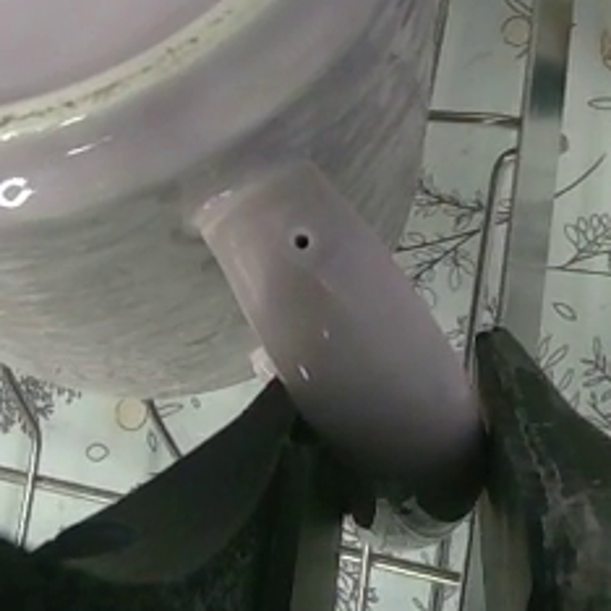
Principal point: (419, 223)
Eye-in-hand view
[request] in camera coordinates (x right, y down, z forward), what is the position of the handle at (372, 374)? use cm.
[reply] (-0.5, 1.5, 10.5)
